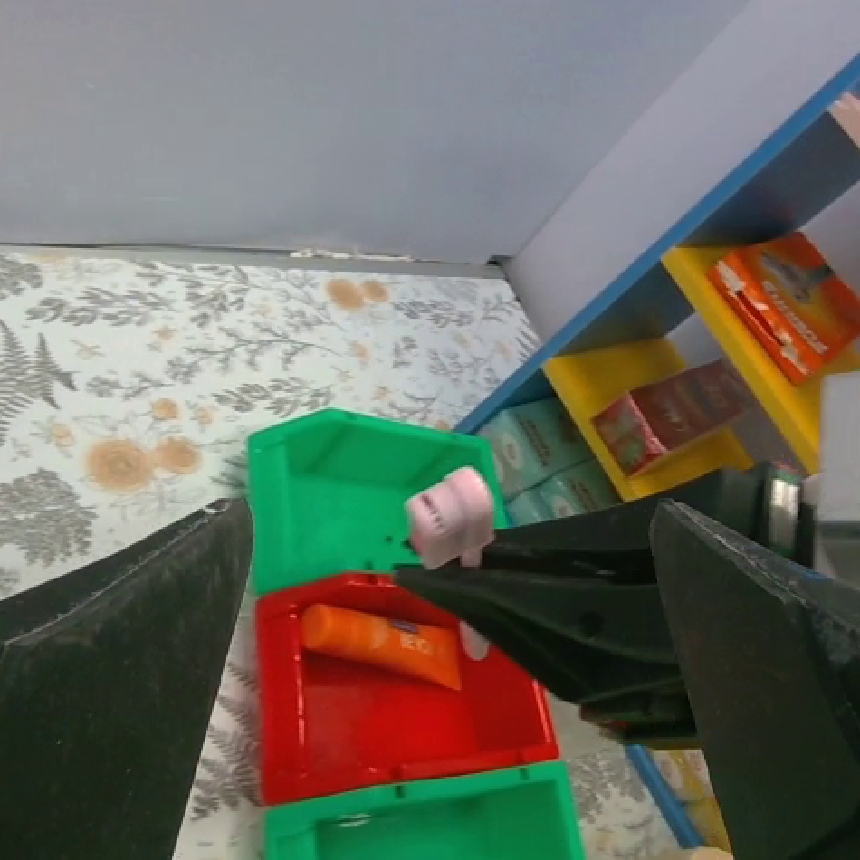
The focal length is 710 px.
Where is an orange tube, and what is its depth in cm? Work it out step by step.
Location: (379, 645)
Edge pixels: (377, 668), (389, 620)
Apparent span = sqrt((389 - 377)^2 + (668 - 620)^2) = 49 px
True span ≈ 3.1 cm
Distance from the camera = focal length * true span / apparent span = 710 * 3.1 / 49 = 44.9 cm
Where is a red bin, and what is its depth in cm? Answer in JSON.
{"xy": [384, 717], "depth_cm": 47.7}
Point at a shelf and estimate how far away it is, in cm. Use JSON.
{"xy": [690, 290], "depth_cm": 47.9}
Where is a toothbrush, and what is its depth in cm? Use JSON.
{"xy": [449, 516], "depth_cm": 18.8}
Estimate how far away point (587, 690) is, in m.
0.236
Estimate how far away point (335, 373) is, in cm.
62.6
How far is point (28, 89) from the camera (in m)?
0.442
